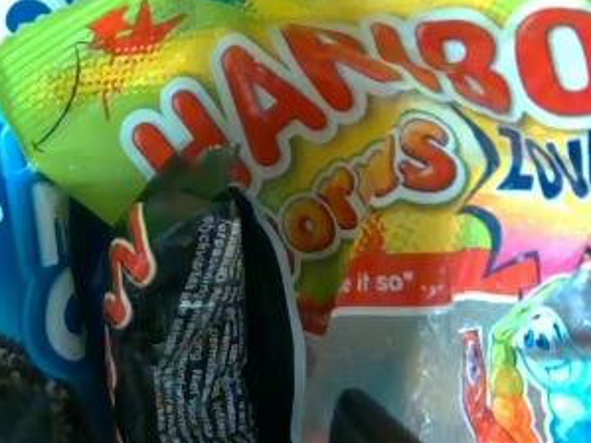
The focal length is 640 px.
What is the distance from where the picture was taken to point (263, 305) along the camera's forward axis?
0.102 metres

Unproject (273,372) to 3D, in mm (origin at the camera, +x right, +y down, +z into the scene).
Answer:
(-4, 24, 104)

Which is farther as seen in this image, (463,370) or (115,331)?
(463,370)

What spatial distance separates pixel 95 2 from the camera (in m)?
0.100

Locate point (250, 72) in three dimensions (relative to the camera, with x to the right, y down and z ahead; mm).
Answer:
(-8, -27, 116)

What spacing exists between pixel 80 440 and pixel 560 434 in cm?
8.5

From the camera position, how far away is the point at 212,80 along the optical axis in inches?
4.48

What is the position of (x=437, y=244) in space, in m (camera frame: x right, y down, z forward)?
(0.024, 0.004, 0.120)

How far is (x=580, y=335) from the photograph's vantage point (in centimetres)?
13.3

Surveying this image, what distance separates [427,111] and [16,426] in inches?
3.42

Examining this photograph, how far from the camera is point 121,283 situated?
0.293 ft

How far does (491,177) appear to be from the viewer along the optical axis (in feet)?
0.398

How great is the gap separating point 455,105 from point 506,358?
0.047 metres

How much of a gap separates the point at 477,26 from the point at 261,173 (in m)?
0.050

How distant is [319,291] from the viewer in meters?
0.117

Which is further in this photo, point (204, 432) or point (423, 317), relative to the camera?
point (423, 317)

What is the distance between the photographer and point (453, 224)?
120 mm

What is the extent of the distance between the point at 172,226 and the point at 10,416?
0.108 ft

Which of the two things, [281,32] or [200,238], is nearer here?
[200,238]

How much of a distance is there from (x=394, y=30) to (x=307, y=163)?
3.0 centimetres

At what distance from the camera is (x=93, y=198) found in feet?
0.353
